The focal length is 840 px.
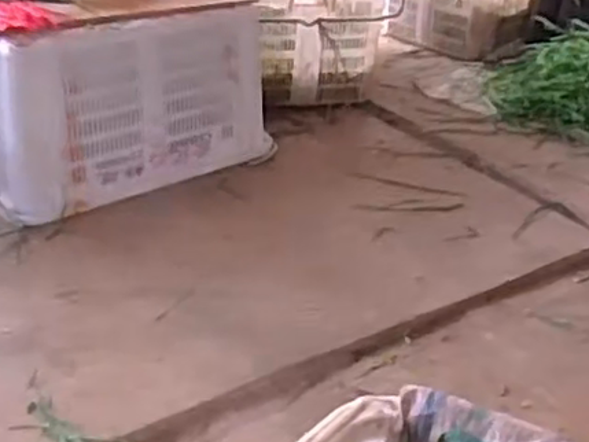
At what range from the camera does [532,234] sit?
1.77 metres

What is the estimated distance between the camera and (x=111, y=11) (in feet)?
5.52

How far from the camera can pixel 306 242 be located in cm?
165.8

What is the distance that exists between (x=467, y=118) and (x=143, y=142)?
0.96 meters

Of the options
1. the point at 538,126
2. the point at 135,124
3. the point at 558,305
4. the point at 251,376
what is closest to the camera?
the point at 251,376

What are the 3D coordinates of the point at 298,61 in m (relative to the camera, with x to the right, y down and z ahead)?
(0.011, -0.422, 2.216)

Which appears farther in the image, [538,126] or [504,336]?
[538,126]

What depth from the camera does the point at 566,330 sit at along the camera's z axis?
4.898 ft

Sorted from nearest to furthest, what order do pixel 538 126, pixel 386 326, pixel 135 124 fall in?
pixel 386 326, pixel 135 124, pixel 538 126

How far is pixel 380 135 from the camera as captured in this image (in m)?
2.14

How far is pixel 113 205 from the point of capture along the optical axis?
1704mm

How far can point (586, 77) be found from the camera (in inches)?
88.97

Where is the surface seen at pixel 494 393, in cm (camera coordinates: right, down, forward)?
(31.4, 27.0, 131.5)

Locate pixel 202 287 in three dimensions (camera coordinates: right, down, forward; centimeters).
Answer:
(-16.2, 11.7, 148.8)

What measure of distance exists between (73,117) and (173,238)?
0.30 meters

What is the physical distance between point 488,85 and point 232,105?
3.119ft

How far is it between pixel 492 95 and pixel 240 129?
2.890 feet

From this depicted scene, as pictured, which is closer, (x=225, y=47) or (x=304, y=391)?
(x=304, y=391)

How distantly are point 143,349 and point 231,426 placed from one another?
0.647 ft

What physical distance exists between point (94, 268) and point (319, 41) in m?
0.99

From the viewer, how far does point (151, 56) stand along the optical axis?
1.71 meters

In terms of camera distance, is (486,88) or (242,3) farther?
(486,88)

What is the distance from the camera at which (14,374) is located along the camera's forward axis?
1257mm
